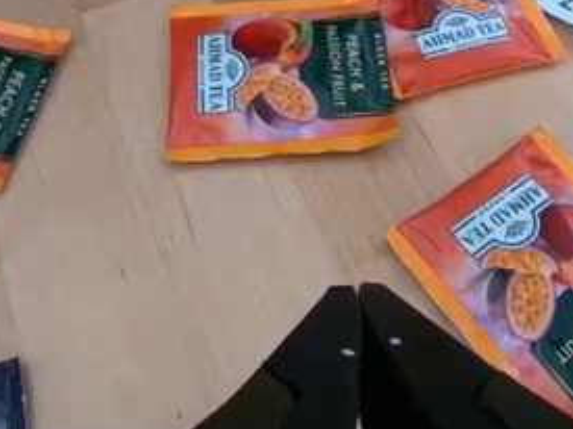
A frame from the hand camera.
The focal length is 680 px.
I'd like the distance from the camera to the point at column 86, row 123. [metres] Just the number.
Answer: 0.228
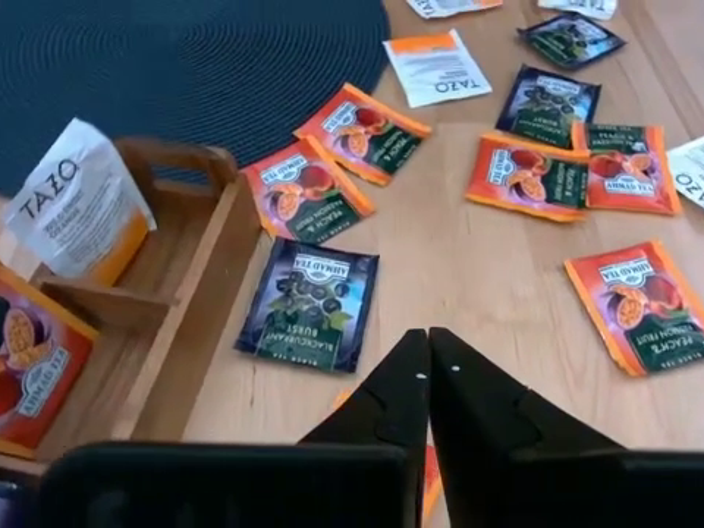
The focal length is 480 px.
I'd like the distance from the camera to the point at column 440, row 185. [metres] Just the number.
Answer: 0.317
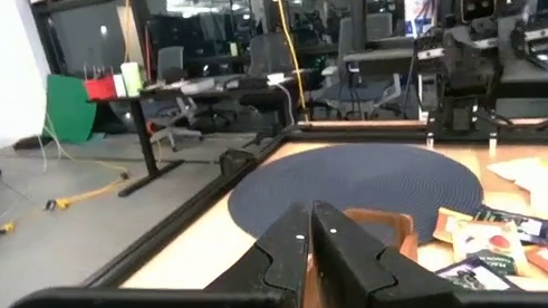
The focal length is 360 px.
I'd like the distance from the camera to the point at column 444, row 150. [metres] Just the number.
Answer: 0.666
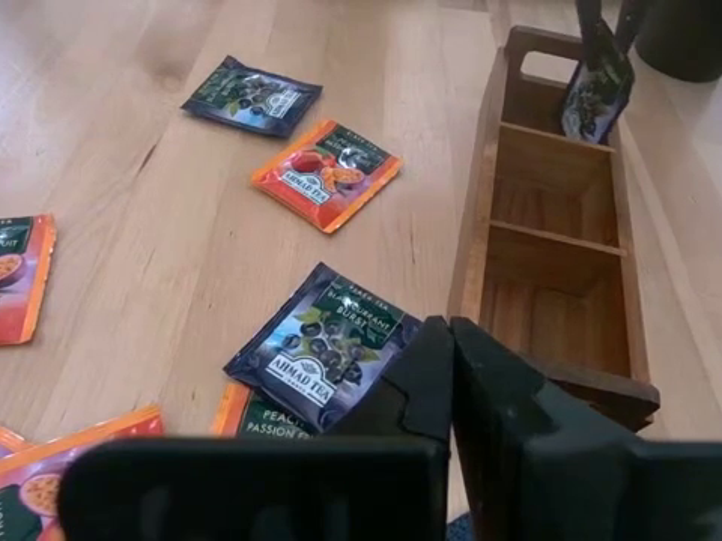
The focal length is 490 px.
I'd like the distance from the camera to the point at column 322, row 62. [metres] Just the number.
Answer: 0.383
